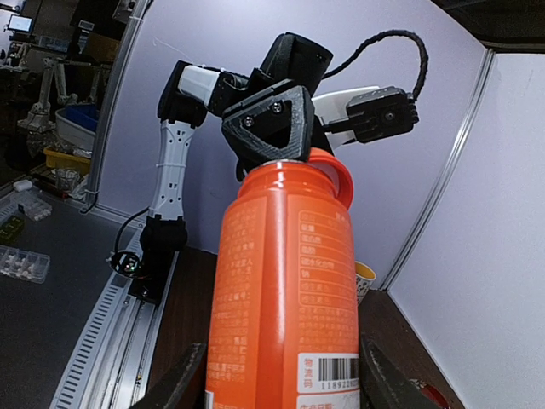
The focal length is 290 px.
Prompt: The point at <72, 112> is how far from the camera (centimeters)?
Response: 76.9

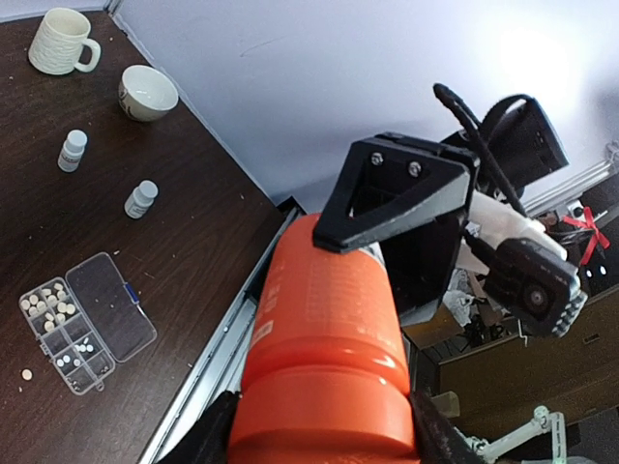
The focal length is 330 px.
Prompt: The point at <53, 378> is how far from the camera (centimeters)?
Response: 25.4

